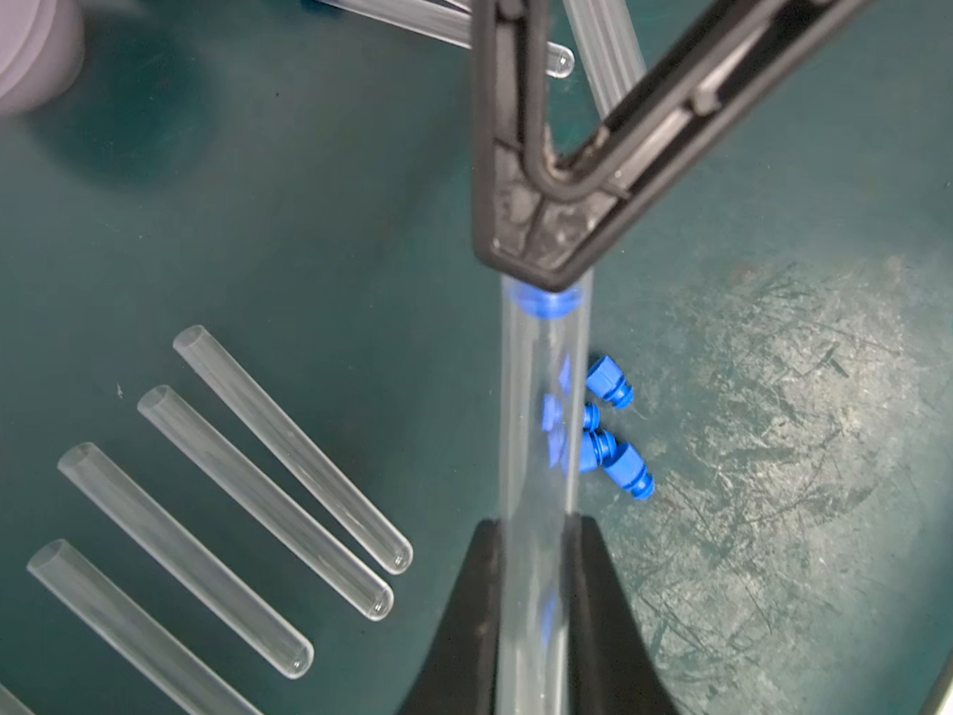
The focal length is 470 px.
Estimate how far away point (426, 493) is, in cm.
21.7
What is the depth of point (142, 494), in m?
0.226
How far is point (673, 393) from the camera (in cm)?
21.4
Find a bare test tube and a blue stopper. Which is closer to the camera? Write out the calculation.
Bare test tube: pixel (197, 345), depth ≈ 23.4 cm
Blue stopper: pixel (607, 383), depth ≈ 20.8 cm
Comparison: 20.8 < 23.4
Closer to the camera: blue stopper
